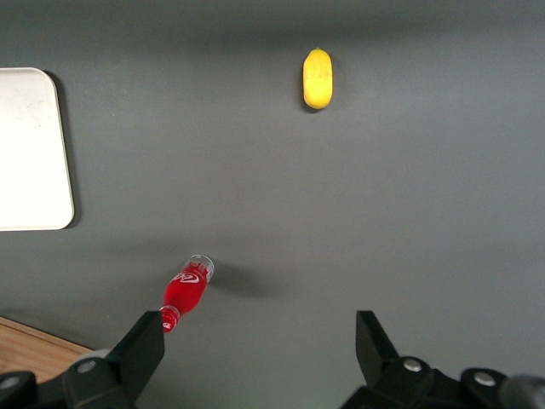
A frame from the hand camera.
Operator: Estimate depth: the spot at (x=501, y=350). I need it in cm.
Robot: It's roughly 63.7 cm from the lens.
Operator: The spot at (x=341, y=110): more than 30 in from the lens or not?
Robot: No
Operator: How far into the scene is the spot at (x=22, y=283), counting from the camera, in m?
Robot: I'd estimate 0.603 m.
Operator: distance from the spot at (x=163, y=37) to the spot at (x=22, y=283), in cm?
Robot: 51.2 cm or so.
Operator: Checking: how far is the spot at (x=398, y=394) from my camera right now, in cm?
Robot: Approximately 8.4 cm.
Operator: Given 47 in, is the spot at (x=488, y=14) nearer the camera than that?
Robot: Yes
